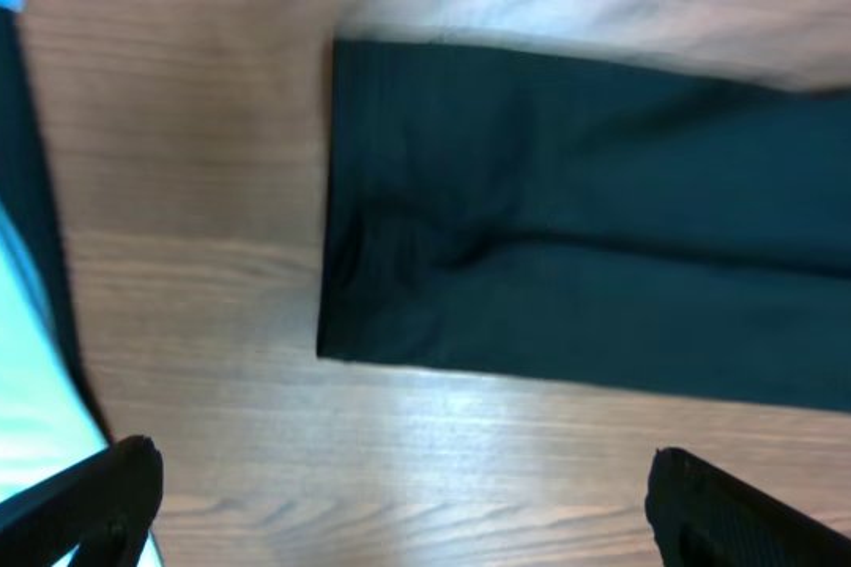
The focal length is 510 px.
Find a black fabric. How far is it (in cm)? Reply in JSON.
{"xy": [618, 226], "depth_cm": 25.1}
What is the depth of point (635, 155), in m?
0.24
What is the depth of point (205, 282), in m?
0.25
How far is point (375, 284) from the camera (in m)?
0.26
